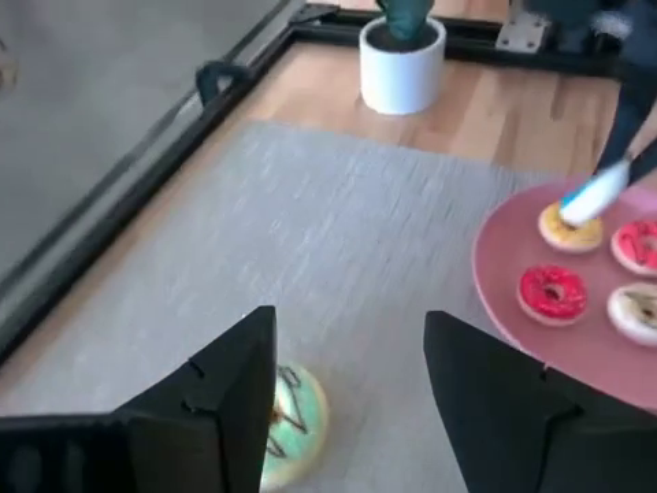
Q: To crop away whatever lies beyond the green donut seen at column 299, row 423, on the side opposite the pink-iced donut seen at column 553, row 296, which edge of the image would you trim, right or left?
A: left
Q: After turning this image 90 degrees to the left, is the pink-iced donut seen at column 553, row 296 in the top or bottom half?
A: top
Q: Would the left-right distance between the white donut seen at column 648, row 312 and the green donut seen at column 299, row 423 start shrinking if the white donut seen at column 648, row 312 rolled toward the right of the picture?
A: no
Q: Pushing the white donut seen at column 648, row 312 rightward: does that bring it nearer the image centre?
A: no
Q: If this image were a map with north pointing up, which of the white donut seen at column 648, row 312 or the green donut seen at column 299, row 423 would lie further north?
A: the white donut
